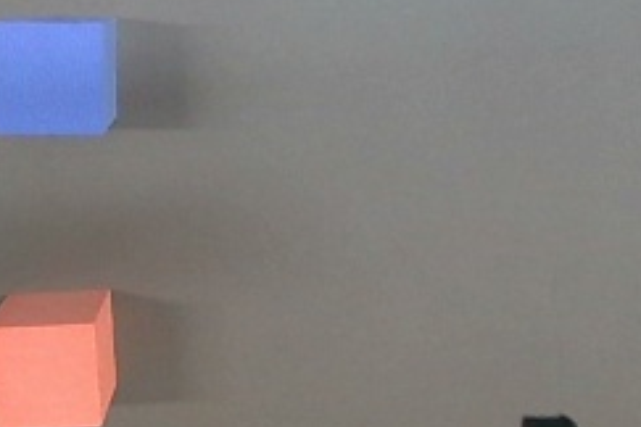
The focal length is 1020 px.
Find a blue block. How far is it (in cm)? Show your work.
Position in the image: (51, 64)
Opposite edges: (52, 22), (52, 135)
Span in pixels = 135 - 22 = 113 px
Real span ≈ 6.0 cm
Depth = focal length * real span / span in pixels = 1020 * 6.0 / 113 = 54.2 cm
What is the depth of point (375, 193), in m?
0.610
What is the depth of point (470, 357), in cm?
62.3
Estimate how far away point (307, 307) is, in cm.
61.7
